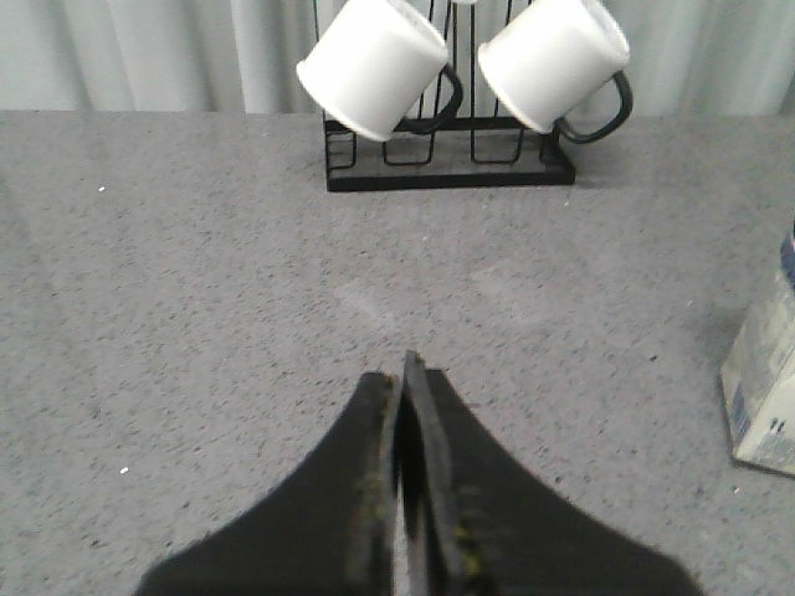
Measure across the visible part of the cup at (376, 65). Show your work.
Actual span ≈ 12.2 cm
Opposite edges: (330, 25), (444, 123)
Span in pixels = √((444 - 330)² + (123 - 25)²) = 150 px
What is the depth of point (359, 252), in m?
0.46
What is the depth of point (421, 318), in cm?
40.4
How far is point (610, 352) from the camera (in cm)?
38.3
